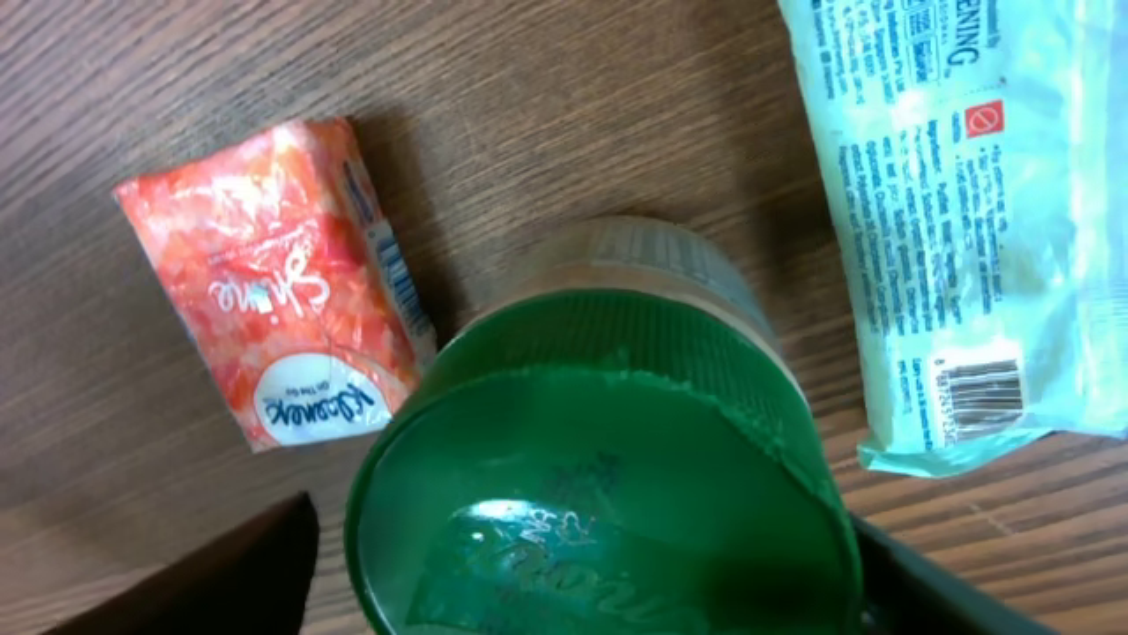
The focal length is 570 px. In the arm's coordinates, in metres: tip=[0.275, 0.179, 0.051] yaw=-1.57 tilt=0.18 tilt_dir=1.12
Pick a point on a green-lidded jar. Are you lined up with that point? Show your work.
Green-lidded jar: pixel (598, 477)
Going straight down, the gripper lands at: (557, 525)
Offset right in the image ≈ 0.008 m
Offset up in the image ≈ 0.025 m
Image right, in the arm's axes = (cos(yaw), sin(yaw)) = (cos(-1.57), sin(-1.57)) = (0.001, -1.000)
Image up, in the arm's axes = (-sin(yaw), cos(yaw)) = (1.000, 0.001)
Move = offset right * image right + offset up * image up = 0.008 * (0.001, -1.000) + 0.025 * (1.000, 0.001) = (0.025, -0.008) m
Target = tip + move = (0.275, 0.179) + (0.025, -0.008) = (0.300, 0.171) m
Distance to move = sqrt(0.025^2 + (-0.008)^2) = 0.026 m
Lined up (within 0.02 m)? 0.026 >= 0.02, so no
